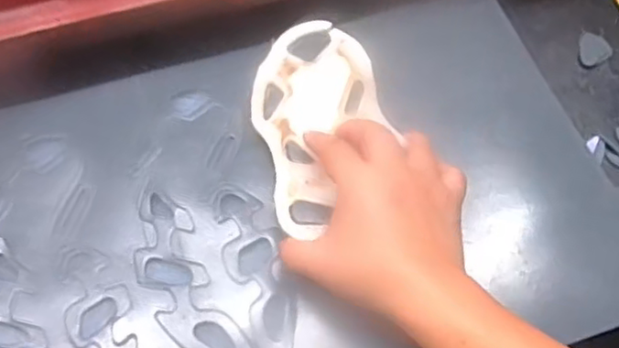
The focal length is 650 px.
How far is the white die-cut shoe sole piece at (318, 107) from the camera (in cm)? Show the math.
Edges: (326, 21), (308, 240)
Physical size ≈ 16.1 cm
Size in the image = sqrt((326 - 308)^2 + (240 - 21)^2) = 220 px
Distance = focal length * physical size / size in the image = 650 * 16.1 / 220 = 47.6 cm
